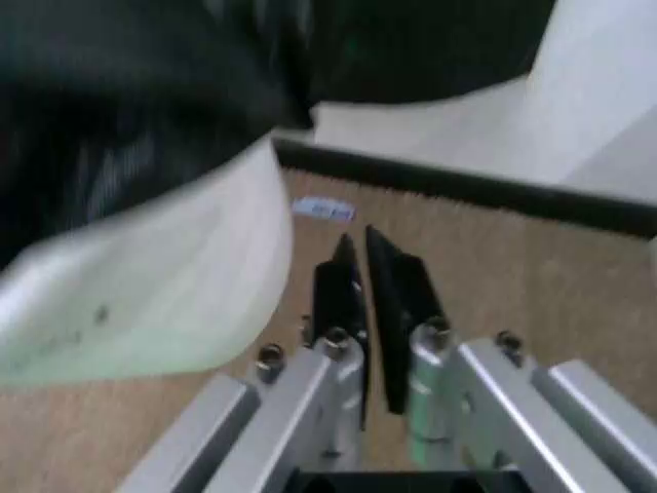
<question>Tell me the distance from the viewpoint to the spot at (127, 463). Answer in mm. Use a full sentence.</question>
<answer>Looking through the camera, the spot at (127, 463) is about 441 millimetres away.</answer>
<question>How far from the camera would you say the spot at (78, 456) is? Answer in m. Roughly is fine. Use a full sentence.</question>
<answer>The camera sees the spot at (78, 456) at a depth of 0.46 metres.</answer>
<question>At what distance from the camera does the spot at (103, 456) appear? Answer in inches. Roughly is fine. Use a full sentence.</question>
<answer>The spot at (103, 456) has a depth from the camera of 18 inches.</answer>
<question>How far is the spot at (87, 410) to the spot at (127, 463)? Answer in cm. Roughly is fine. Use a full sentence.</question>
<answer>The spot at (87, 410) and the spot at (127, 463) sit about 10 centimetres from each other.</answer>
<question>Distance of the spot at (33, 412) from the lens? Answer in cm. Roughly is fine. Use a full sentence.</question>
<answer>From where the picture was taken, the spot at (33, 412) is about 49 centimetres away.</answer>
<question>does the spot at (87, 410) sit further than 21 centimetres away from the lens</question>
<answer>yes</answer>
